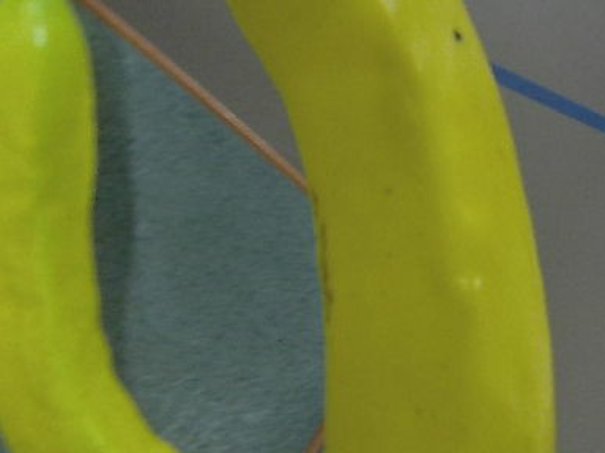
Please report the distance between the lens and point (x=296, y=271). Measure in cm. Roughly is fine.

29 cm

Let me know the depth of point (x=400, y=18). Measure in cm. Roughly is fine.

12 cm

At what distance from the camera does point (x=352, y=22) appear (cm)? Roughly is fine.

12 cm

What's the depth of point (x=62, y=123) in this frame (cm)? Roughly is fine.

24 cm

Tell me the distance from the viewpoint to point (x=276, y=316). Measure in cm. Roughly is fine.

29 cm

